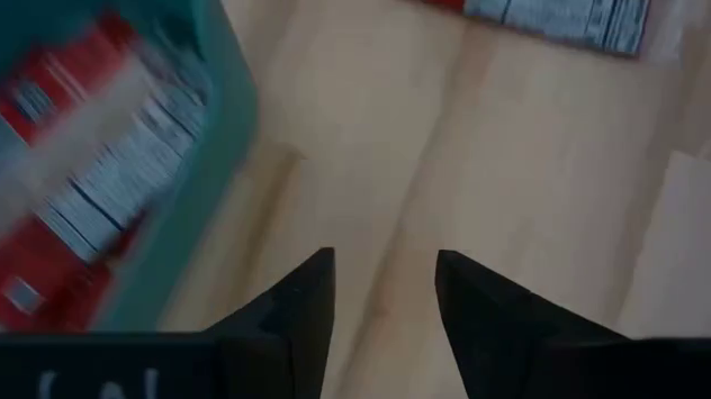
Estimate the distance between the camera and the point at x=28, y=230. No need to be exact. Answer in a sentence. The range from the camera to the point at x=28, y=230 is 20 centimeters.
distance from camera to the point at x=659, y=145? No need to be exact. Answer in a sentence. From where the picture was taken, the point at x=659, y=145 is about 22 centimeters away.
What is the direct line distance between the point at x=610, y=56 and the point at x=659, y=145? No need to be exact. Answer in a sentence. Going straight from the point at x=610, y=56 to the point at x=659, y=145 covers 6 centimeters.
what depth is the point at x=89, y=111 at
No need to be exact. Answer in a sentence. The point at x=89, y=111 has a depth from the camera of 21 centimeters.
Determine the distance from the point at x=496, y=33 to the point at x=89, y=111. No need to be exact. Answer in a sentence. Taking depth into account, the point at x=496, y=33 and the point at x=89, y=111 are 25 centimeters apart.
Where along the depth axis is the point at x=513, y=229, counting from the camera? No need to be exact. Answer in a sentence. Relative to the camera, the point at x=513, y=229 sits at a depth of 22 centimeters.
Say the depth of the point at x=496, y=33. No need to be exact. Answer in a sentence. The point at x=496, y=33 lies at roughly 24 centimeters from the camera.
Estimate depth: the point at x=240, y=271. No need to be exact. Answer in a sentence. The point at x=240, y=271 sits 23 centimeters from the camera.
